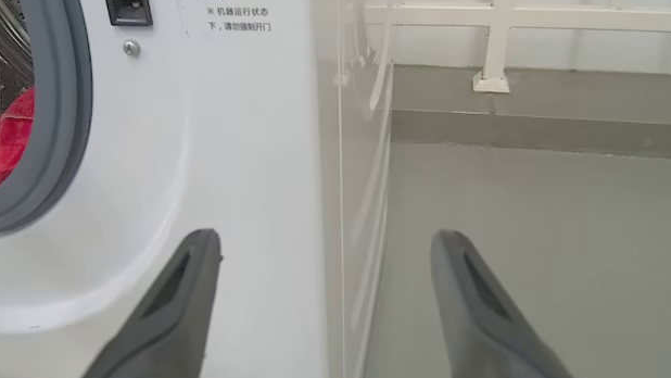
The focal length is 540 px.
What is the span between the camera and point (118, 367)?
6.8 cm

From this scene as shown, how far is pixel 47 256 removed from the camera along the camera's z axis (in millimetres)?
360

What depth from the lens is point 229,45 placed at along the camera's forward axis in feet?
0.746

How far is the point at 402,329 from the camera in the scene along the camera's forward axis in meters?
0.658

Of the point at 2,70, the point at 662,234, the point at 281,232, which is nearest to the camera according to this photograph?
the point at 281,232

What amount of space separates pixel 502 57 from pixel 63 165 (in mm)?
872

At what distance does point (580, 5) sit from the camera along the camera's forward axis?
39.07 inches

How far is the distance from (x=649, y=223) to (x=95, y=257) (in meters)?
0.783

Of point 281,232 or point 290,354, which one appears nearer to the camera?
point 281,232

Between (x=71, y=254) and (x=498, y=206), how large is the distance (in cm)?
66.8

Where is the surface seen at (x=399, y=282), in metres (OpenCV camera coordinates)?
(0.084, 0.125, 0.722)

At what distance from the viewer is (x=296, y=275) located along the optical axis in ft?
0.975

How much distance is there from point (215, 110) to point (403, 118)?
0.784 metres

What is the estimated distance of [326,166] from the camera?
0.267m

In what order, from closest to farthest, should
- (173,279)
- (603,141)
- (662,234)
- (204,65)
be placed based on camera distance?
(173,279) < (204,65) < (662,234) < (603,141)

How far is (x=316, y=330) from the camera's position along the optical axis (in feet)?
1.049

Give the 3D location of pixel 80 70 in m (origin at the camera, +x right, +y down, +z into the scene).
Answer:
(-0.136, -0.063, 0.273)

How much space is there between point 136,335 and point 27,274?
0.360 metres

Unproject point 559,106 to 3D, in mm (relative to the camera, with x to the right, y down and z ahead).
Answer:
(419, -154, 1007)

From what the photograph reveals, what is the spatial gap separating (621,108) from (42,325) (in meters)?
0.994

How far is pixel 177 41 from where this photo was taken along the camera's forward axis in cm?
24.9

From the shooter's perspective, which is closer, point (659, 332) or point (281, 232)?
point (281, 232)

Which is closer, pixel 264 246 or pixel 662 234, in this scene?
pixel 264 246
